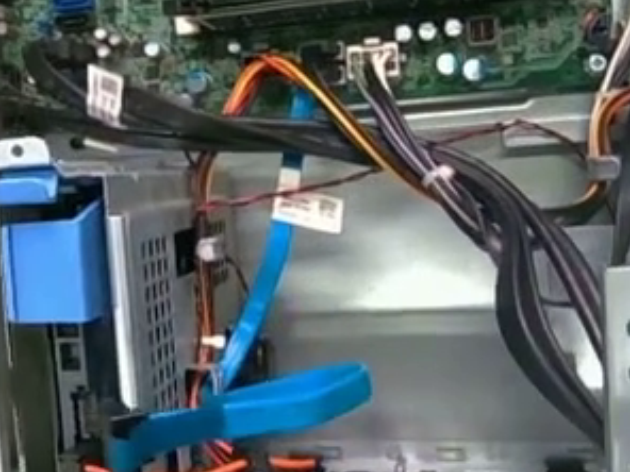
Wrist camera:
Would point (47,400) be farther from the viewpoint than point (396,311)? no
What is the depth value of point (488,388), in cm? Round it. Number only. 36
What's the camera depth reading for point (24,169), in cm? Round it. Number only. 21
